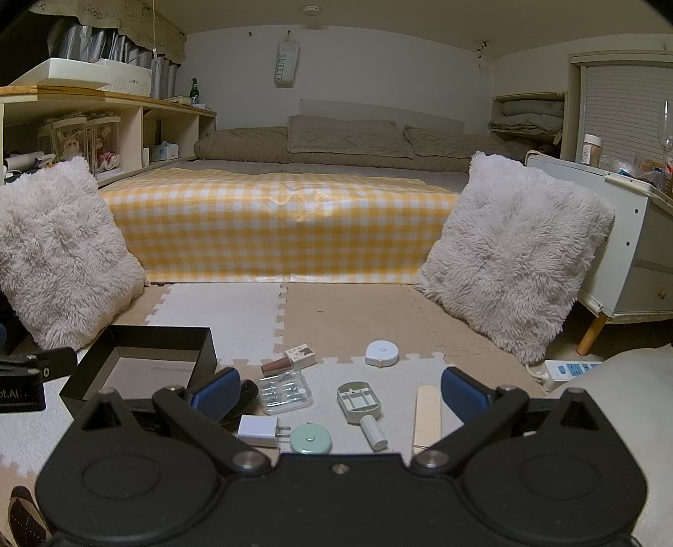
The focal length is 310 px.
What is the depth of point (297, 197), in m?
0.647
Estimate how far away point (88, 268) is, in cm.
45.4
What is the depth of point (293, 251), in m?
0.702
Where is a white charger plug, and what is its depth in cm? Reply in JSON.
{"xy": [258, 431], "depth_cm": 33.5}
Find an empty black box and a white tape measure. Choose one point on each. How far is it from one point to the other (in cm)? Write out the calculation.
Empty black box: pixel (139, 361), depth ≈ 44.0 cm
White tape measure: pixel (382, 352), depth ≈ 49.9 cm
Difference across the image ≈ 40.8 cm
Depth difference = 49.9 − 44.0 = 5.9 cm
Total distance = √(difference across the image² + depth difference²) = √(40.8² + 5.9²) = 41.2 cm
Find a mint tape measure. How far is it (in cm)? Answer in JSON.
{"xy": [311, 440], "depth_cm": 34.2}
